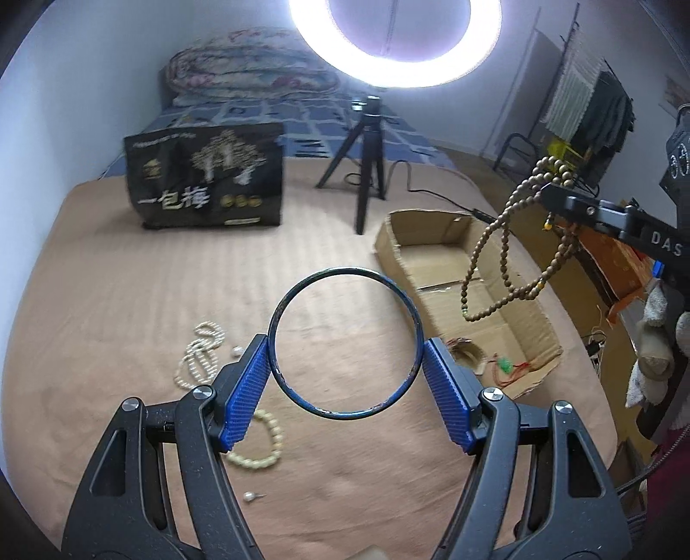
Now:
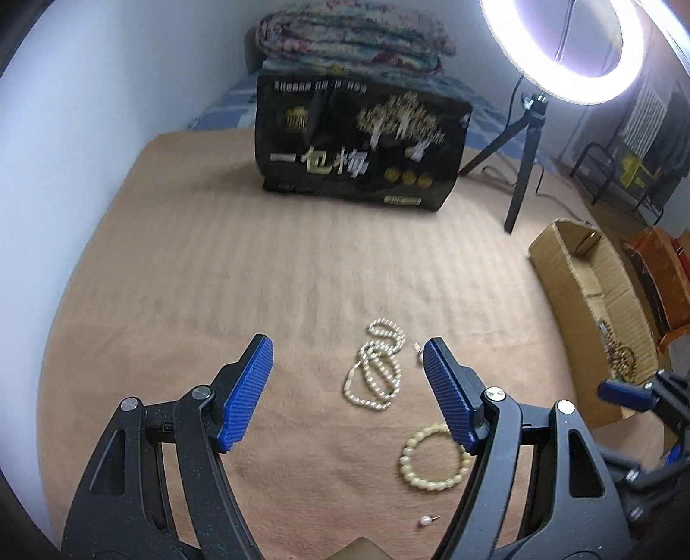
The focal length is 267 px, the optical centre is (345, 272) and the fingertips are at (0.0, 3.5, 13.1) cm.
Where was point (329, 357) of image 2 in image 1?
[166, 353]
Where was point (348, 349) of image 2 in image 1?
[180, 346]
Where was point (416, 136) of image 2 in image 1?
[241, 164]
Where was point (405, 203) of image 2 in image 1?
[245, 223]
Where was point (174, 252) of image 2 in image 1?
[82, 282]
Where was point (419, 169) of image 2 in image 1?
[249, 191]
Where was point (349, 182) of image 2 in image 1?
[197, 212]
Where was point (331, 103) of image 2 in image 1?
[173, 151]
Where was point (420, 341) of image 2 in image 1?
[237, 338]
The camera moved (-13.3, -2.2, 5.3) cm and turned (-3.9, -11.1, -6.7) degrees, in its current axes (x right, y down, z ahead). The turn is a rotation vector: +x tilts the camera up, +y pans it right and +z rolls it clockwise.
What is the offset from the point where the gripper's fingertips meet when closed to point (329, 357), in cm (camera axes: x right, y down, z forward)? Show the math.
Match in image 1: (166, 353)
Lens distortion: too large to triangulate
Depth by eye ~ 20.6 cm
Right of the camera ~ -1.3 cm
Down from the camera ~ 6.8 cm
Offset = (right, down, depth) - fingertips = (-1.3, 6.8, 20.6) - (0.0, 3.5, 13.1) = (-1.3, 3.3, 7.5) cm
Would the fingertips close on that exact spot? no
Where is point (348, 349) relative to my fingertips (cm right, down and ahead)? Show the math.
Match in image 1: (180, 346)
Lens distortion: too large to triangulate
Depth by eye ~ 21.2 cm
Right of the camera ~ 0.2 cm
Down from the camera ~ 6.3 cm
Offset = (right, down, depth) - fingertips = (0.2, 6.3, 21.2) - (0.0, 3.5, 13.1) = (0.2, 2.8, 8.1) cm
Would the fingertips close on that exact spot? no
